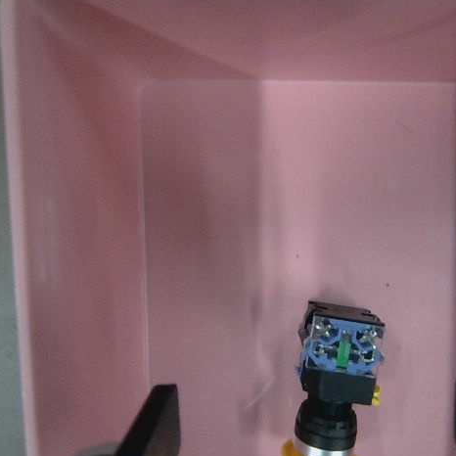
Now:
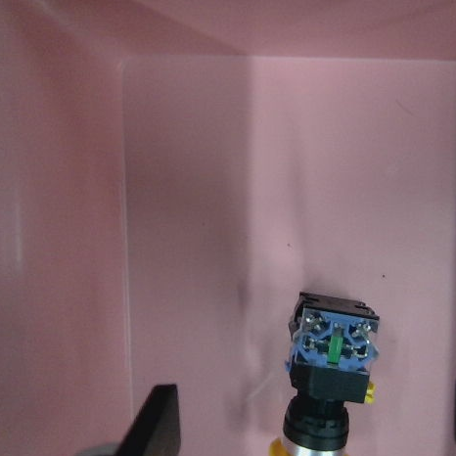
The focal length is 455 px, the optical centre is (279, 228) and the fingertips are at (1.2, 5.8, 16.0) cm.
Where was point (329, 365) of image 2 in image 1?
[338, 369]
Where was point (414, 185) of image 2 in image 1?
[415, 198]
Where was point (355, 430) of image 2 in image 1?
[363, 430]
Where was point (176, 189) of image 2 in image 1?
[191, 204]
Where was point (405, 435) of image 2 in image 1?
[410, 436]
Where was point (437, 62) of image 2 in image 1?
[435, 84]
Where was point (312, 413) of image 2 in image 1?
[322, 415]
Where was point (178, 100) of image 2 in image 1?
[193, 122]
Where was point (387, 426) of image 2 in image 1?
[393, 426]
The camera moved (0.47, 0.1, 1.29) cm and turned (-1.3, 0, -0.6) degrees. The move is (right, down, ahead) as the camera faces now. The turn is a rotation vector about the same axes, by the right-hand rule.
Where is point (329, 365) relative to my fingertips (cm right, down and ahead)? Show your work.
In image 1: (338, 369)
Lens distortion: small
Without the rotation = (338, 369) rotated by (1.3, 0, 0.6) degrees = (336, 358)
Disparity in x = 336 - 329 = 7 px, too small to triangulate
Depth ≈ 19.0 cm
Right of the camera = (x - centre x) × depth / focal length = (329 - 279) × 19.0 / 455 = 2.1 cm
Down from the camera = (y - centre y) × depth / focal length = (365 - 228) × 19.0 / 455 = 5.7 cm
Offset = (right, down, depth) - fingertips = (2.1, 5.7, 19.0) - (1.2, 5.8, 16.0) = (0.9, -0.1, 3.0) cm
If I closed now, would that point be between the fingertips? no
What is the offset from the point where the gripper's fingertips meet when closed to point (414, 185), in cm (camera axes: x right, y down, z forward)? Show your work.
In image 1: (415, 198)
Lens distortion: small
Without the rotation = (415, 198) rotated by (1.3, 0, 0.6) degrees = (416, 189)
Disparity in y = 189 - 185 = 4 px, too small to triangulate
Depth ≈ 21.1 cm
Right of the camera = (x - centre x) × depth / focal length = (414 - 279) × 21.1 / 455 = 6.3 cm
Down from the camera = (y - centre y) × depth / focal length = (185 - 228) × 21.1 / 455 = -2.0 cm
Offset = (right, down, depth) - fingertips = (6.3, -2.0, 21.1) - (1.2, 5.8, 16.0) = (5.1, -7.8, 5.1) cm
If I closed now, would that point be between the fingertips? no
